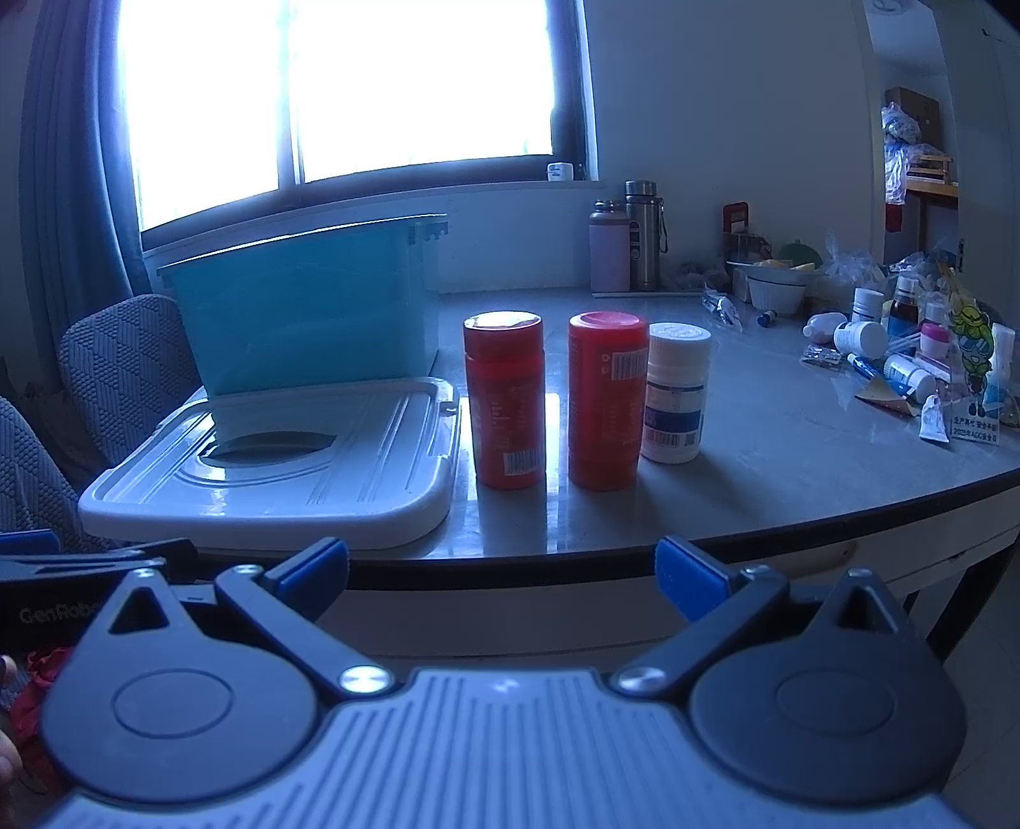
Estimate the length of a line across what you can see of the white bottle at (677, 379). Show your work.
True span ≈ 9.9 cm
Edges: (670, 465), (682, 323)
Span in the image = sqrt((682 - 670)^2 + (465 - 323)^2) = 143 px
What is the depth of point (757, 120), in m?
0.823
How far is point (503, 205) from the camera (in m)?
0.927
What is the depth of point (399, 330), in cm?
44.1
